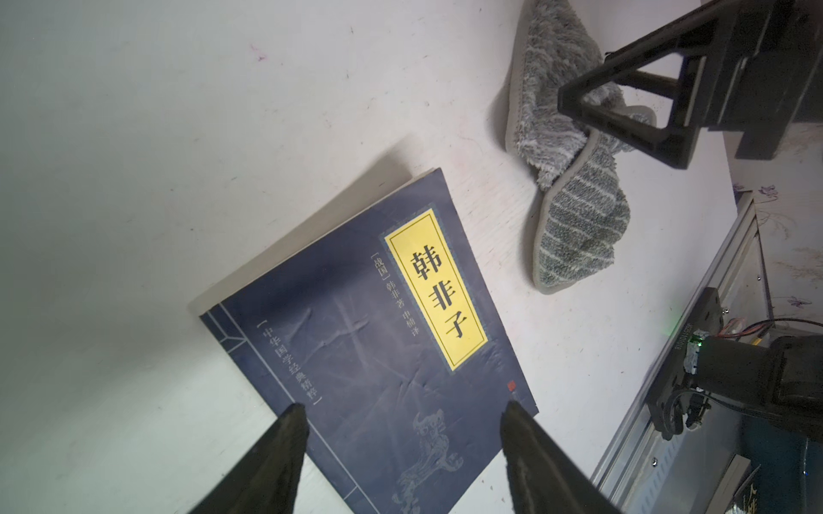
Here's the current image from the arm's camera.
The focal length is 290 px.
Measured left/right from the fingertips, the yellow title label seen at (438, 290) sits 2 centimeters right.
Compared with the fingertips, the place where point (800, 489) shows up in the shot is lower.
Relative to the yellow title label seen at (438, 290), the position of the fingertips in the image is lower.
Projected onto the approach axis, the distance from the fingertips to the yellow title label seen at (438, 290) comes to 8 centimeters.
